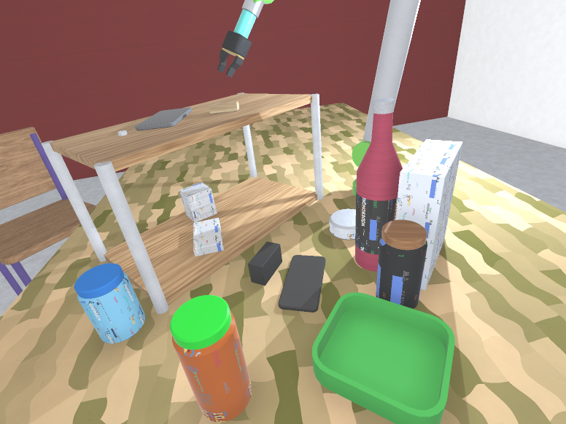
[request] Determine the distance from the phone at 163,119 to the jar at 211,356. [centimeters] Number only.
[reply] 47.1
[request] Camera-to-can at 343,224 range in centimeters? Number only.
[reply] 65.7
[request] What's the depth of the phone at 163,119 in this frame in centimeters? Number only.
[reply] 59.7
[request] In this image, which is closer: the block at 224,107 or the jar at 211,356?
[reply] jar
